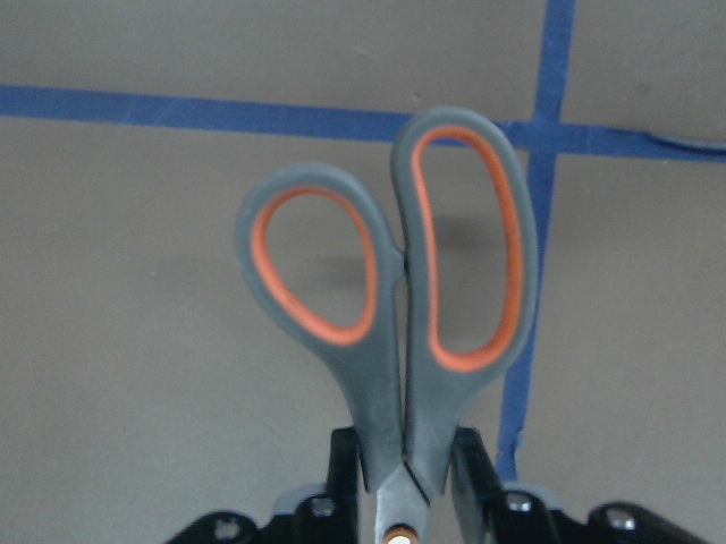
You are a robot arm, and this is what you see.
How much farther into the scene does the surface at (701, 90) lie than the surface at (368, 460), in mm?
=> Approx. 35 millimeters
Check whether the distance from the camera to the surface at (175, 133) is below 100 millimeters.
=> No
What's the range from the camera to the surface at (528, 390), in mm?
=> Approx. 198 millimeters
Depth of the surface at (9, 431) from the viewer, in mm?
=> Approx. 191 millimeters
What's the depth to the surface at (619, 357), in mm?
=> Approx. 197 millimeters
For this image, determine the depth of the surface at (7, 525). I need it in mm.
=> Approx. 197 millimeters
